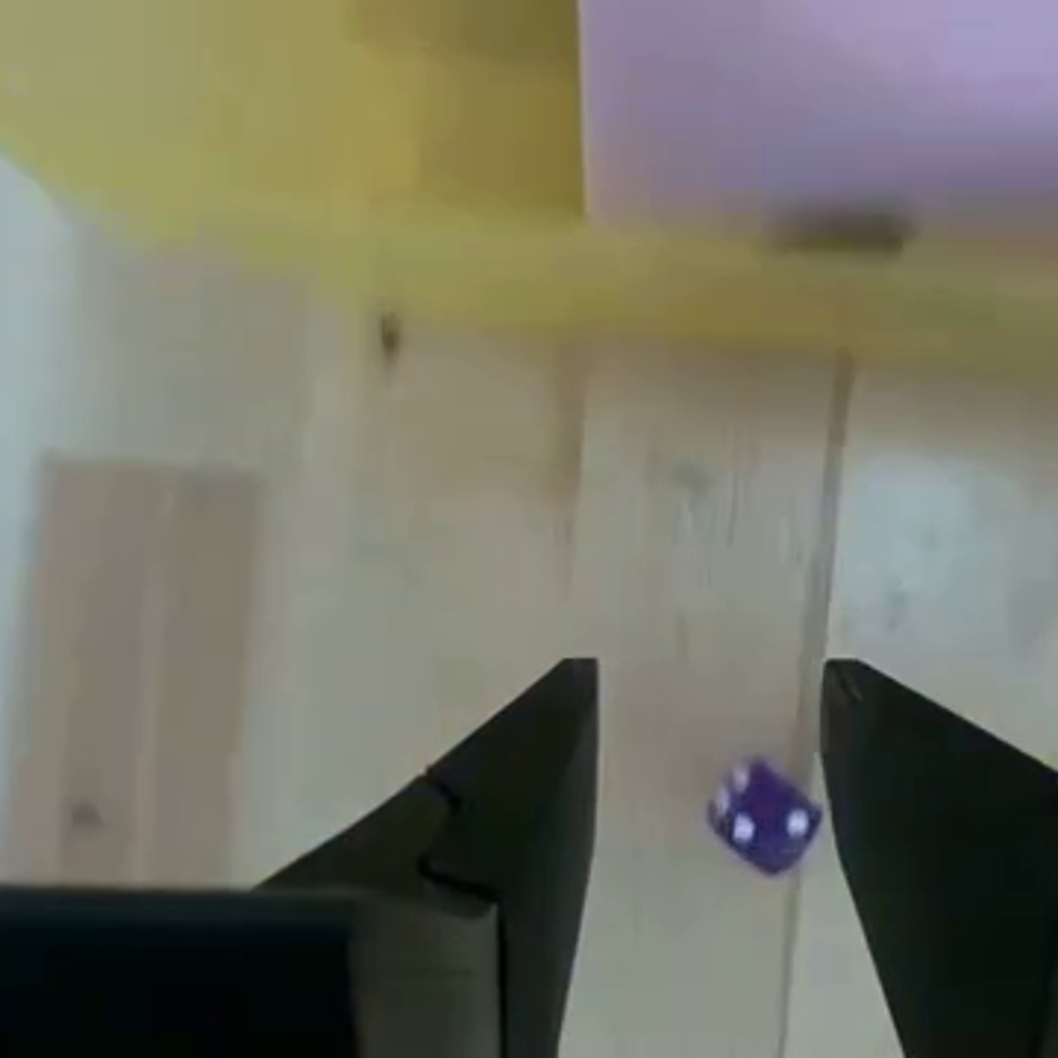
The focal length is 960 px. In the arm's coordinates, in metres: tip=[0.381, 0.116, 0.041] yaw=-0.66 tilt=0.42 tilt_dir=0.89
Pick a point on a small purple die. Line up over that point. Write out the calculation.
Small purple die: pixel (768, 818)
Going straight down, the gripper lands at: (684, 664)
Offset right in the picture: about 0.011 m
Offset up in the picture: about -0.023 m
Picture right, in the arm's axes = (cos(yaw), sin(yaw)) = (cos(-0.66), sin(-0.66)) = (0.790, -0.613)
Picture up, in the arm's axes = (-sin(yaw), cos(yaw)) = (0.613, 0.790)
Move = offset right * picture right + offset up * picture up = 0.011 * (0.790, -0.613) + (-0.023) * (0.613, 0.790) = (-0.005, -0.025) m
Target = tip + move = (0.381, 0.116) + (-0.005, -0.025) = (0.376, 0.091) m
Length of the move = sqrt((-0.005)^2 + (-0.025)^2) = 0.025 m
Lined up before the move (within 0.02 m)? 0.025 >= 0.02, so no
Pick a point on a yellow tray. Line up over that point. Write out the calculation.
Yellow tray: pixel (342, 133)
Going straight down, the gripper lands at: (684, 664)
Offset right in the picture: about -0.059 m
Offset up in the picture: about 0.089 m
Picture right, in the arm's axes = (cos(yaw), sin(yaw)) = (cos(-0.66), sin(-0.66)) = (0.790, -0.613)
Picture up, in the arm's axes = (-sin(yaw), cos(yaw)) = (0.613, 0.790)
Move = offset right * picture right + offset up * picture up = -0.059 * (0.790, -0.613) + 0.089 * (0.613, 0.790) = (0.008, 0.106) m
Target = tip + move = (0.381, 0.116) + (0.008, 0.106) = (0.389, 0.222) m
Length of the move = sqrt(0.008^2 + 0.106^2) = 0.106 m
Lined up before the move (within 0.02 m)? 0.106 >= 0.02, so no
